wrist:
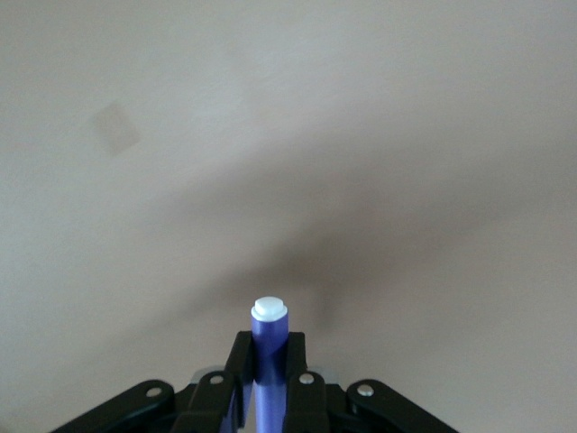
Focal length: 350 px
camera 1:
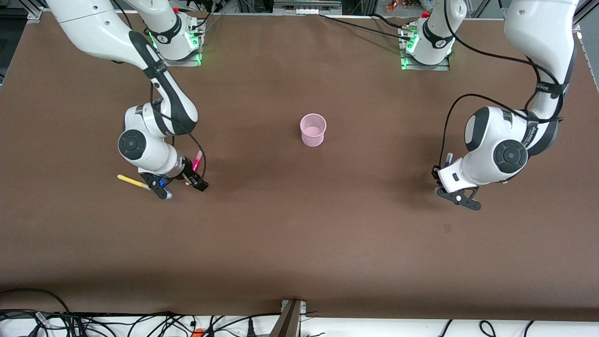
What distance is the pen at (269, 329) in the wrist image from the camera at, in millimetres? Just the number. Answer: 149
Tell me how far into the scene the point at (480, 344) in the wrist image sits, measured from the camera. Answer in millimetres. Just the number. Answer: 275
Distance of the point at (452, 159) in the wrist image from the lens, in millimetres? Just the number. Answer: 238
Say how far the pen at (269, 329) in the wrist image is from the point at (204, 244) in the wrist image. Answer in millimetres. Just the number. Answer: 117
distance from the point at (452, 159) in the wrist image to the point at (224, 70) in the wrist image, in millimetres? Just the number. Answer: 163
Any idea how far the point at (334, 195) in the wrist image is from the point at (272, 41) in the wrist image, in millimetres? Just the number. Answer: 106
